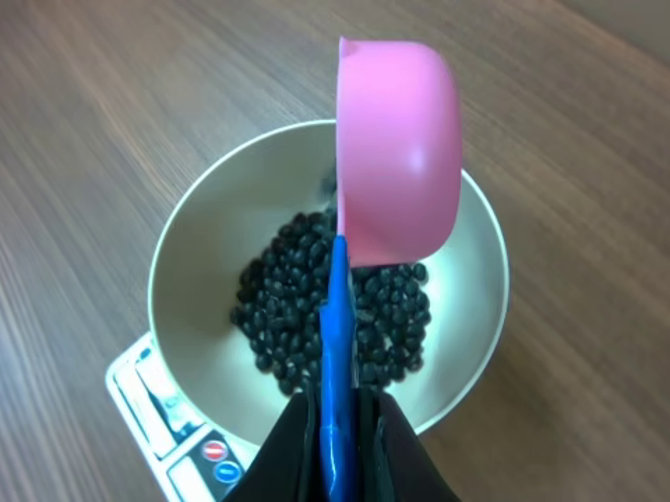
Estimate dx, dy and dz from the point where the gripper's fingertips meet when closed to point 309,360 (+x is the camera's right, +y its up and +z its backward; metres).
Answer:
(-0.016, -0.026, -0.158)

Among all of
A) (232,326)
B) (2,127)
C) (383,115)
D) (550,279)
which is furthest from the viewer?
(2,127)

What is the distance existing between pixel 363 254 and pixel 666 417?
23.7 centimetres

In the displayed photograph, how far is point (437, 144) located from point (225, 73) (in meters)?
0.346

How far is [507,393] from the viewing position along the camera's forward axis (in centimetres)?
27.2

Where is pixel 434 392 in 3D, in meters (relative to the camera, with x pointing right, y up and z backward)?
(0.047, -0.067, -0.213)

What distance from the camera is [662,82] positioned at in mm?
346

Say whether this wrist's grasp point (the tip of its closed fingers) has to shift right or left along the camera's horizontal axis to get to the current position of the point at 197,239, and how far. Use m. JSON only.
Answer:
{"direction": "left", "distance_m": 0.077}

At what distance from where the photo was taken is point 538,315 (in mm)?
288

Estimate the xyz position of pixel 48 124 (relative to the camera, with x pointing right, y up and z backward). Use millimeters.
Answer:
(-264, 117, -420)

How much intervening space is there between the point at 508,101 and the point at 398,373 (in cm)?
24.4

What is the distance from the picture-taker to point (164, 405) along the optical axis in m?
0.280

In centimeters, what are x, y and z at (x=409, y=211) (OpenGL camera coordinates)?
(2.1, 1.1, -12.9)

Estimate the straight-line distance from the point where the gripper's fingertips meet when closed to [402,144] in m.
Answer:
0.071

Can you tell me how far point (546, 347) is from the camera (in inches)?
11.00

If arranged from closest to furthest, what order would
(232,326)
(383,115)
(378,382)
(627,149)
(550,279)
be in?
(383,115), (378,382), (232,326), (550,279), (627,149)

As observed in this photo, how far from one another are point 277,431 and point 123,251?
318 mm

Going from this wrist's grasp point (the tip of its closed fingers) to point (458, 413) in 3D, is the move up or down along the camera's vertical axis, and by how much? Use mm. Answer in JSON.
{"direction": "down", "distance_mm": 64}

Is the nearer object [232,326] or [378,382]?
[378,382]

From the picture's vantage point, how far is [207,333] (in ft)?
0.807

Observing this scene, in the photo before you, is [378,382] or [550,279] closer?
[378,382]

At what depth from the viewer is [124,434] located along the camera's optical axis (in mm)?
295

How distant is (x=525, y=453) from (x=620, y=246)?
152mm

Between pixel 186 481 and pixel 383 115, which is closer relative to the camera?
pixel 383 115

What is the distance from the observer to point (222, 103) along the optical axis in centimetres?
40.0

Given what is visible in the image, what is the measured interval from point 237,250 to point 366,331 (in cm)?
9.1

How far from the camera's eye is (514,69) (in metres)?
0.372
